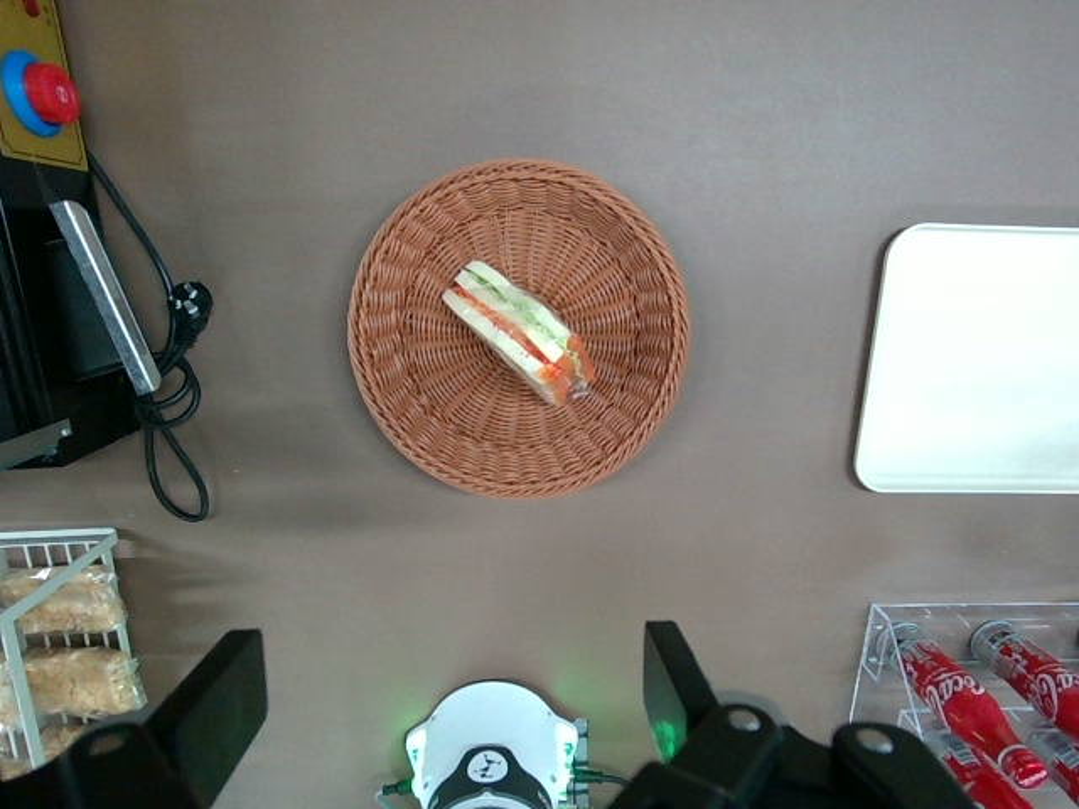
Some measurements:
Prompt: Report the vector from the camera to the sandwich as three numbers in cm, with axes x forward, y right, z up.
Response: (51.2, -1.9, 6.4)

